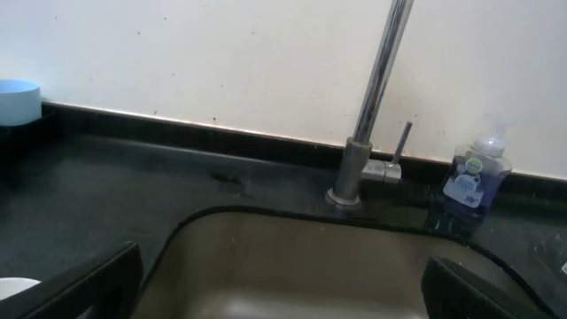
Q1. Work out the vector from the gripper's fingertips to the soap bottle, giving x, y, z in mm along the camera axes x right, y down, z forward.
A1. 294, -21, 332

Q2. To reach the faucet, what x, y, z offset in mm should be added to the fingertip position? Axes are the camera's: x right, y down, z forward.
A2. 109, -27, 307

